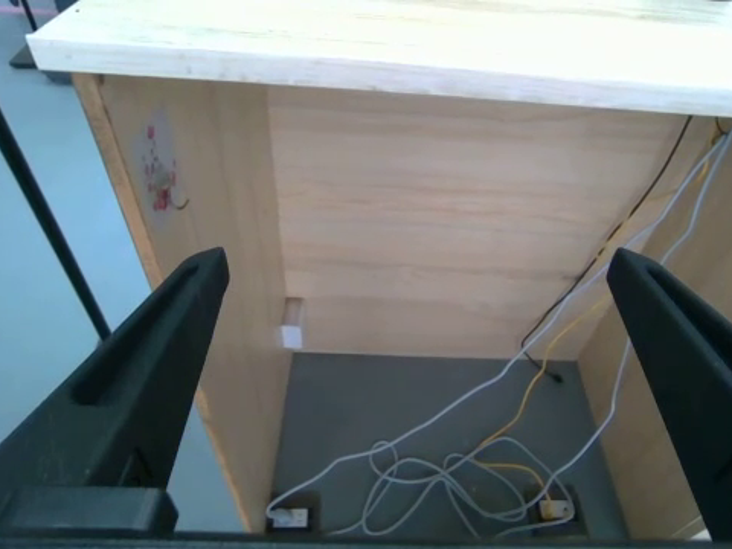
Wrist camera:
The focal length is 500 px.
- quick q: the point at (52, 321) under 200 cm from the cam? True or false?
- true
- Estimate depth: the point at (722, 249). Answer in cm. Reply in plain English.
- The camera is separated from the point at (722, 249) by 80.6 cm.
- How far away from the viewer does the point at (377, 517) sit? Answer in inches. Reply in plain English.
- The distance between the lens and the point at (377, 517) is 40.6 in.
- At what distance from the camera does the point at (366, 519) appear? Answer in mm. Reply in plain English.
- Seen from the camera, the point at (366, 519) lies at a depth of 1028 mm.
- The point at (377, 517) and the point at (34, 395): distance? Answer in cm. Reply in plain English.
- Between the point at (377, 517) and the point at (34, 395), the distance is 82.2 cm.
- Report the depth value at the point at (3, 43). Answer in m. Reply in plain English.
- The camera sees the point at (3, 43) at a depth of 2.210 m.
